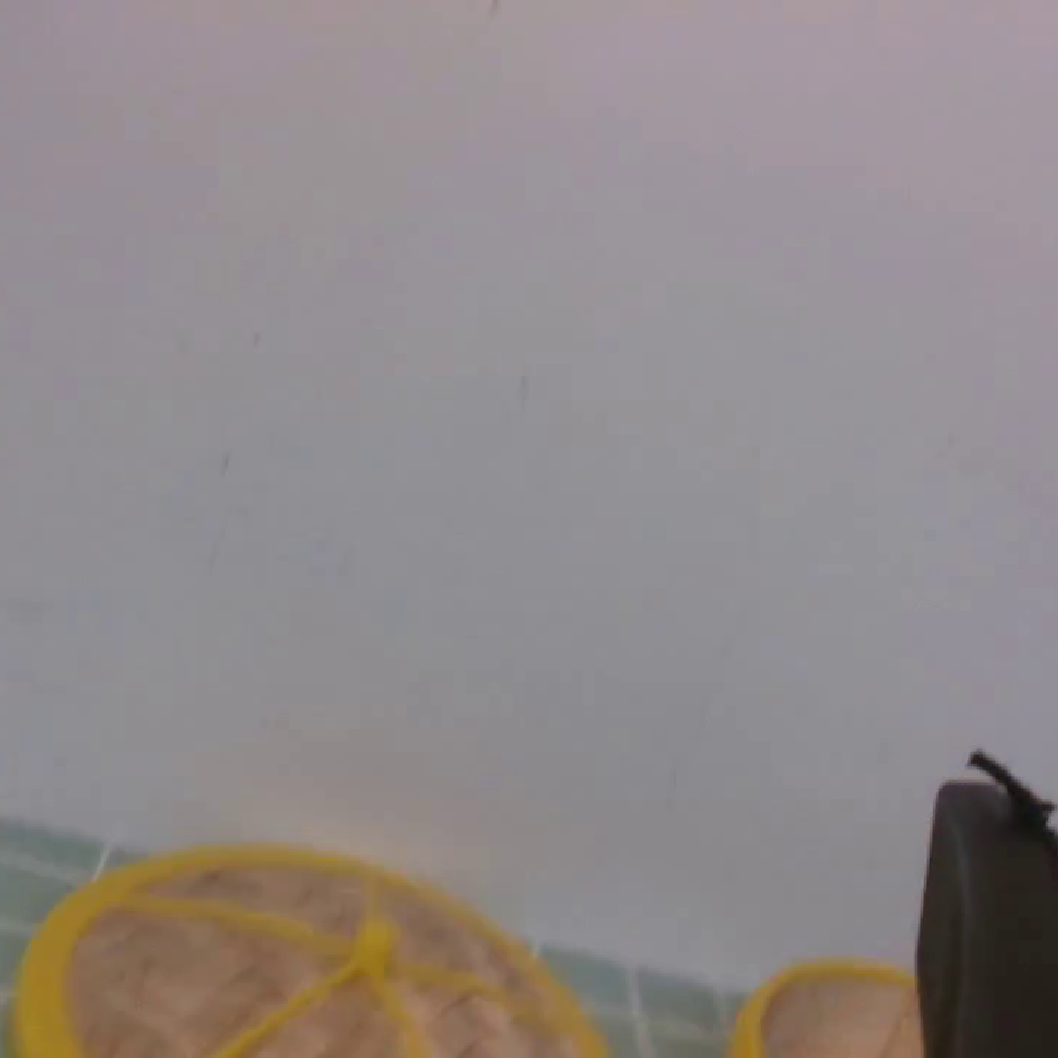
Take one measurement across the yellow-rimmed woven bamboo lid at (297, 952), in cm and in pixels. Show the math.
Actual size ≈ 20.4 cm
Endpoints: (27, 952), (528, 952)
Size in pixels = 528 - 27 = 501 px
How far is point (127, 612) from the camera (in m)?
0.531
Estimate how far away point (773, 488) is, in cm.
56.4
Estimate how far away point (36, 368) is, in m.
0.489
